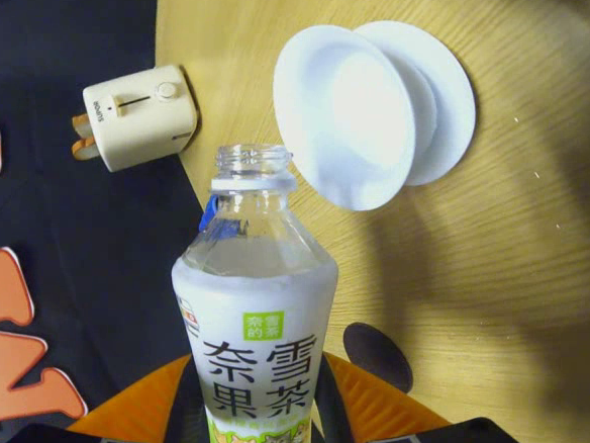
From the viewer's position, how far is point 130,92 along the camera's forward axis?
38.7cm

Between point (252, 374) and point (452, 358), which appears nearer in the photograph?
point (252, 374)

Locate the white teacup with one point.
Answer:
(345, 113)

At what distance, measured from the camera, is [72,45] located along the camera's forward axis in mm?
467

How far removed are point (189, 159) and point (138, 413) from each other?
1.884ft

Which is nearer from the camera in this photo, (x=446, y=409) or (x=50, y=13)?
(x=446, y=409)

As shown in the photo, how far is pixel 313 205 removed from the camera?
0.301m

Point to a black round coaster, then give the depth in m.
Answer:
[377, 356], 0.291 m

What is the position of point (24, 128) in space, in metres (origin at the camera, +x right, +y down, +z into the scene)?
(-0.497, -0.204, 0.424)

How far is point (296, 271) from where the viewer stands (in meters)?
0.098

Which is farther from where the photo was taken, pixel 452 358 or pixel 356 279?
pixel 356 279

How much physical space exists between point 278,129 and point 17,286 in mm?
542

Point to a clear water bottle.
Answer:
[255, 331]

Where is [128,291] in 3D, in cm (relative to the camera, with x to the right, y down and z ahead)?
(-30.7, 15.0, 53.2)

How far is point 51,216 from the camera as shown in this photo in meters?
0.460

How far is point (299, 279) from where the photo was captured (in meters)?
0.096

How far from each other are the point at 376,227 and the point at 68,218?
1.727 feet

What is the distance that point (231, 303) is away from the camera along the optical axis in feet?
0.296

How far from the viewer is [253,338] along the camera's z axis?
3.67 inches

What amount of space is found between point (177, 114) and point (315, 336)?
1.415 ft
